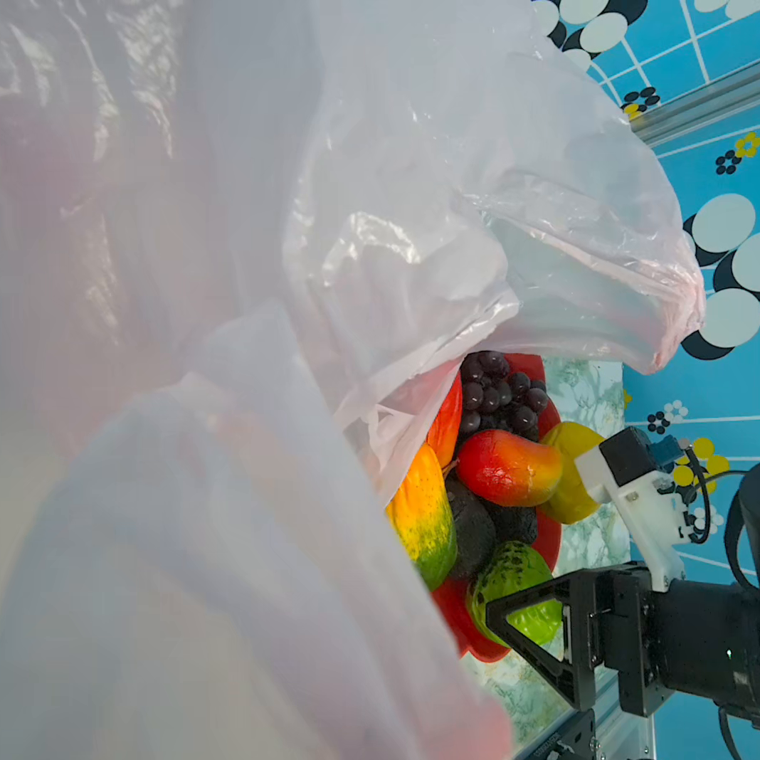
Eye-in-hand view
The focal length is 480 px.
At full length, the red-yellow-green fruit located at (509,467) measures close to 7.6 cm.
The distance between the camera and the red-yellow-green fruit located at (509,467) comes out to 33.5 cm.
